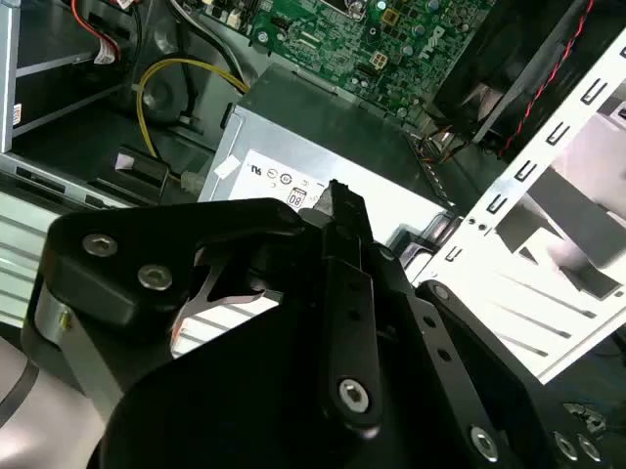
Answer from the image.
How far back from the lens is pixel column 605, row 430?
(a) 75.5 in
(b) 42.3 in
(a)
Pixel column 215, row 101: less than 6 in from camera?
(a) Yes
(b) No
(b)
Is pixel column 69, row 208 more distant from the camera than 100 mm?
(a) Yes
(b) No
(a)
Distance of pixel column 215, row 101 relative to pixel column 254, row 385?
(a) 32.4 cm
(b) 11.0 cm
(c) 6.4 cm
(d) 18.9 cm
(a)
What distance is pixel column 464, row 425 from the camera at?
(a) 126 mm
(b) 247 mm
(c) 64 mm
(c)
